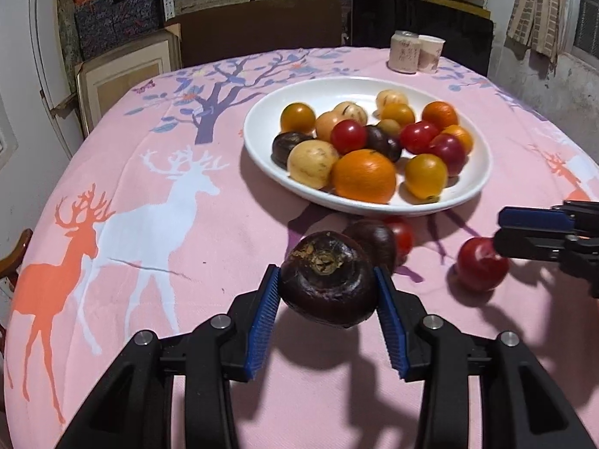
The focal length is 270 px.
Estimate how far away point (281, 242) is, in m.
0.190
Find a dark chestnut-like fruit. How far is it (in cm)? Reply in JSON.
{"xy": [285, 141], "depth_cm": 23.0}
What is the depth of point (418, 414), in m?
0.106
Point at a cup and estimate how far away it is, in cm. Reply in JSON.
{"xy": [431, 45], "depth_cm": 47.5}
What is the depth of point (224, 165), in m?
0.253
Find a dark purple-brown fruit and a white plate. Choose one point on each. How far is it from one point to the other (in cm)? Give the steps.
Dark purple-brown fruit: pixel (326, 277), depth ≈ 10.6 cm
White plate: pixel (321, 94), depth ≈ 33.2 cm
Offset across the image ≈ 17.8 cm
Depth offset = 33.2 - 10.6 = 22.6 cm
Total distance = √(offset across the image² + depth offset²) = √(17.8² + 22.6²) = 28.8 cm
